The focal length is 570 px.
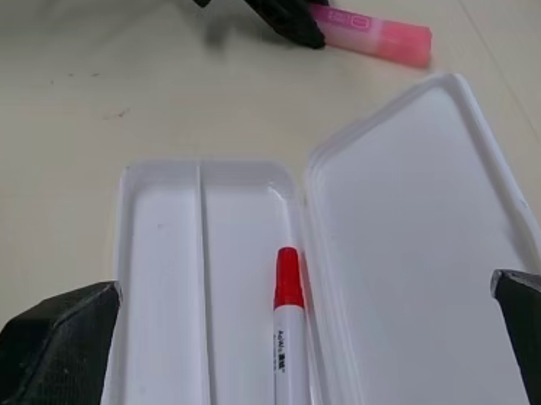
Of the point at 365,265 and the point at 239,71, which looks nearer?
the point at 365,265

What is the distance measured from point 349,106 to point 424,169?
122 millimetres

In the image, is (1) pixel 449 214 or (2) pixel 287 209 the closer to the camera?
(1) pixel 449 214

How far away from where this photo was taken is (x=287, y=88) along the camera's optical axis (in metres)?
0.346

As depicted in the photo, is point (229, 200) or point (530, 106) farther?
point (530, 106)

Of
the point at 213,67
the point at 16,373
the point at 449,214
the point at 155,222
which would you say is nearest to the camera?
the point at 16,373

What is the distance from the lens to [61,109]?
1.025 ft

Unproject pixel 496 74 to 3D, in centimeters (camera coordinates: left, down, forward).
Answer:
(-15.1, -8.5, 38.6)

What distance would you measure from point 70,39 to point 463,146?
0.822 ft

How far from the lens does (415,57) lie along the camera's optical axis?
1.238ft

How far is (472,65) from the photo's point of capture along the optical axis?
0.387 metres

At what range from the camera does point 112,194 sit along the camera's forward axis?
27.8 cm

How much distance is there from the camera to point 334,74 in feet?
1.185

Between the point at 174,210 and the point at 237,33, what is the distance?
0.500 ft

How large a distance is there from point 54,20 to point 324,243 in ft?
0.773

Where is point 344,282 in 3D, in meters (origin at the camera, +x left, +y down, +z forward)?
(-0.032, 0.035, 0.240)

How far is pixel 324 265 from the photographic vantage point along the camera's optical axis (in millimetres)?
252

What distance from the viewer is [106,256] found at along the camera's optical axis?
10.03 inches

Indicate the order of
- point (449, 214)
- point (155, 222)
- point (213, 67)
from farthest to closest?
point (213, 67), point (155, 222), point (449, 214)

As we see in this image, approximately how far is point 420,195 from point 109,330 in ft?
0.522

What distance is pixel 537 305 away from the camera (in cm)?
8.8

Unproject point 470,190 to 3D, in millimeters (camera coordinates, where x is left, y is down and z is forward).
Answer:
(-74, -4, 210)
